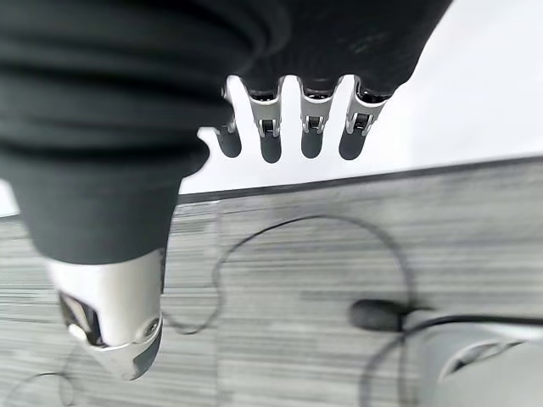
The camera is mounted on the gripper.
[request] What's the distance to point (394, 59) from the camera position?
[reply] 76 mm
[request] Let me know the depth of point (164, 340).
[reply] 778 mm
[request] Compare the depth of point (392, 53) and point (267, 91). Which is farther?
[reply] point (267, 91)
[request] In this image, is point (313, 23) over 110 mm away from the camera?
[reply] no
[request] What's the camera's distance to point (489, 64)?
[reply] 251 mm
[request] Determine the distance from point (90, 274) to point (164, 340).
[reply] 819 mm
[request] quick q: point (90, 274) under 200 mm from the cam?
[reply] yes
